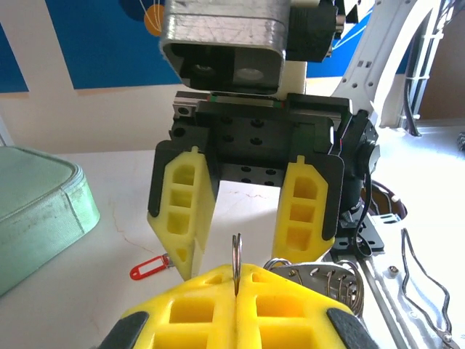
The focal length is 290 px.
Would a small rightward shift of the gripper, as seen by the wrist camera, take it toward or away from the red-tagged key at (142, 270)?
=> Away from.
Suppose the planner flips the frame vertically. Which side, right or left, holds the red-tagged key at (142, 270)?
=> Left.
